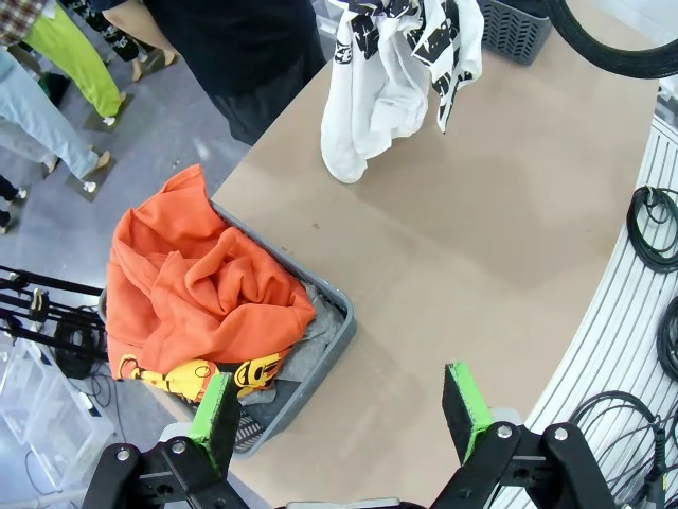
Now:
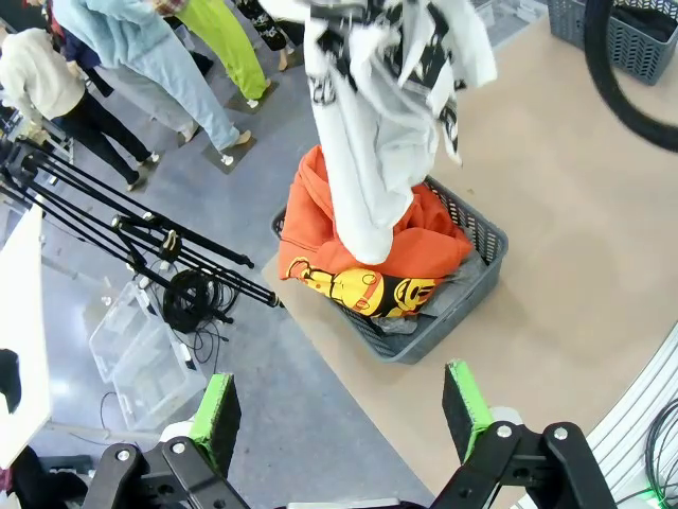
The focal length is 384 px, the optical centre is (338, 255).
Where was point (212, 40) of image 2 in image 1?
[61, 61]
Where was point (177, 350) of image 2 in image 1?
[77, 400]
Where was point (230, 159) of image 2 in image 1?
[92, 185]
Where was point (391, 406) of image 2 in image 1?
[270, 476]
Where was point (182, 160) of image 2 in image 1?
[49, 192]
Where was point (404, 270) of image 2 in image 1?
[240, 354]
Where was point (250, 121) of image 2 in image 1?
[108, 140]
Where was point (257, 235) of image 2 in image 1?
hidden
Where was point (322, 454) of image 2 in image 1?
hidden
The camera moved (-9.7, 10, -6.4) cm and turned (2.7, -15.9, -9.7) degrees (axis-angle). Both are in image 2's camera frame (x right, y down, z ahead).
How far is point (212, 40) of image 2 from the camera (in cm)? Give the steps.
Match in image 1: (61, 61)
Lens distortion: too large to triangulate
Estimated depth ~ 194.4 cm
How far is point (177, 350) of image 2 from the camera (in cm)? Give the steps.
Match in image 1: (77, 400)
Lens distortion: too large to triangulate
Estimated depth ~ 169.3 cm
